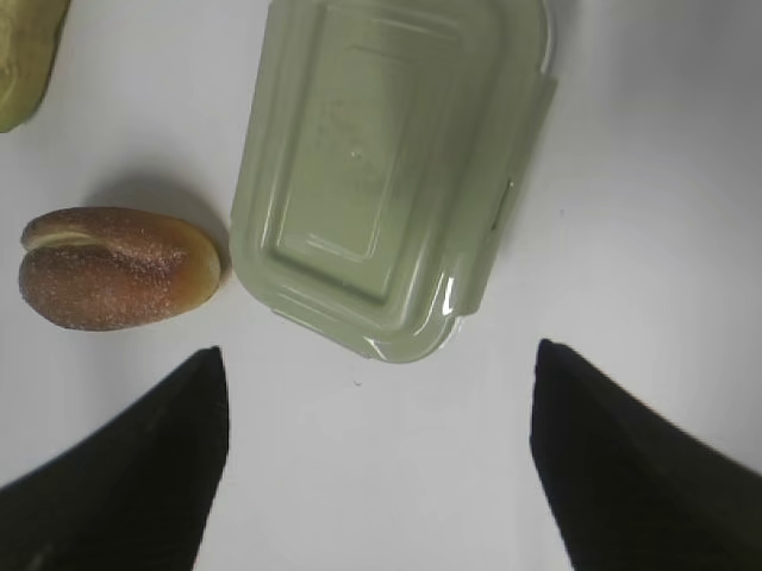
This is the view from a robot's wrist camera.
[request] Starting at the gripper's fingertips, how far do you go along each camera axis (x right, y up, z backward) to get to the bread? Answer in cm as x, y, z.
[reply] -12.4, 2.3, -15.1
